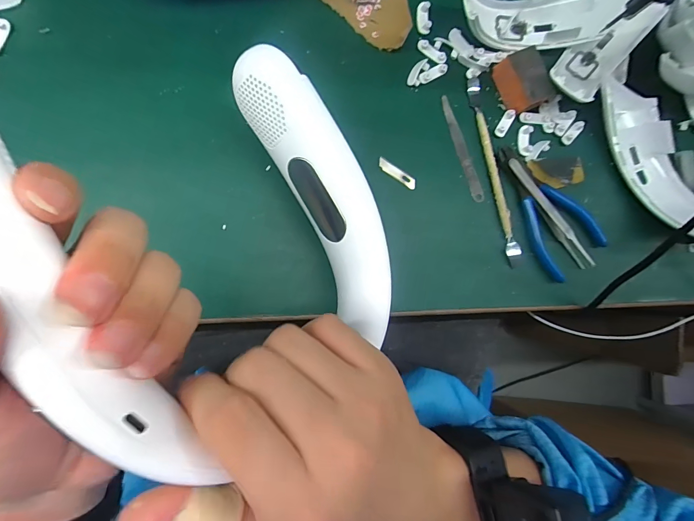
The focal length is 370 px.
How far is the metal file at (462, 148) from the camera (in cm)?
31.5
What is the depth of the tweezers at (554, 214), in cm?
31.2
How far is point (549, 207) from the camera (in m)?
0.305
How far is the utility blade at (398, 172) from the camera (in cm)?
30.8
